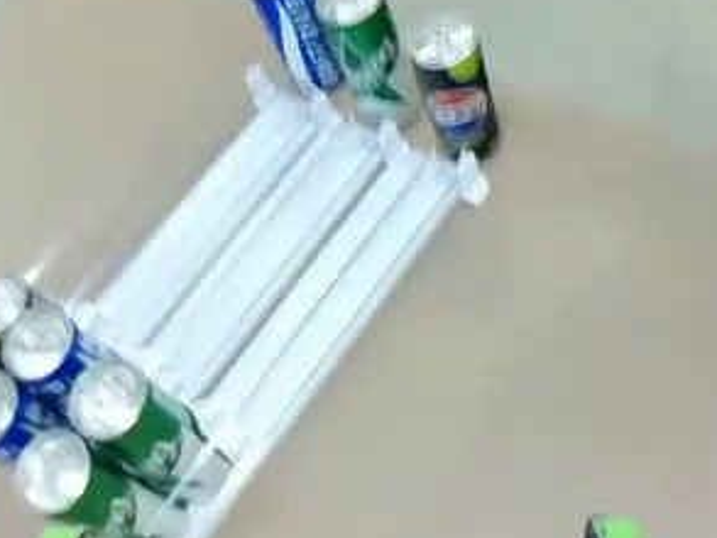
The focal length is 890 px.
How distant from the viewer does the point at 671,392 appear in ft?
1.835

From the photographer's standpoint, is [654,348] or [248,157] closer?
[654,348]

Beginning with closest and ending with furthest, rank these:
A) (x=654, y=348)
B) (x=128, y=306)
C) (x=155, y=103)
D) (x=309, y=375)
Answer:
(x=654, y=348) < (x=309, y=375) < (x=128, y=306) < (x=155, y=103)

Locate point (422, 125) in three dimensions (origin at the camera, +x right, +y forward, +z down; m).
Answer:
(0.052, 0.725, -0.118)

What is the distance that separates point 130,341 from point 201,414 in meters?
0.098

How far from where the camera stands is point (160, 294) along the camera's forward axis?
0.711m

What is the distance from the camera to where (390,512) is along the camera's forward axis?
575 mm

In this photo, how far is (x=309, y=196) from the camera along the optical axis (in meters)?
0.717

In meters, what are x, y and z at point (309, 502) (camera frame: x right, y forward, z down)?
(-0.033, 0.595, 0.160)

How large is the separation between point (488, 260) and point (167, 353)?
0.256 m

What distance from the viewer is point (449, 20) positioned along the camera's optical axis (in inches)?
24.27

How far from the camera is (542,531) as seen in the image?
0.539m

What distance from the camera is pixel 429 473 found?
0.581 metres

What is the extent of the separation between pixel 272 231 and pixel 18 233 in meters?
0.274

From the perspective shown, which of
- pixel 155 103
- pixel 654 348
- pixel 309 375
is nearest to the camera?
pixel 654 348

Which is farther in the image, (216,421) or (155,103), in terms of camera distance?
(155,103)

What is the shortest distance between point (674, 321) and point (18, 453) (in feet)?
1.461

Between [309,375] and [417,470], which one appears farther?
[309,375]

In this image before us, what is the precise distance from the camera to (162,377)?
67.1 centimetres

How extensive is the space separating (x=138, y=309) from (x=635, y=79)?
54.60 inches

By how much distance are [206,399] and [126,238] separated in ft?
0.619

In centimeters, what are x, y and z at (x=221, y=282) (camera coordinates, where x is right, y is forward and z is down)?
(-10.8, 70.0, 1.1)

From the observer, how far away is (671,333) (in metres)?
0.578
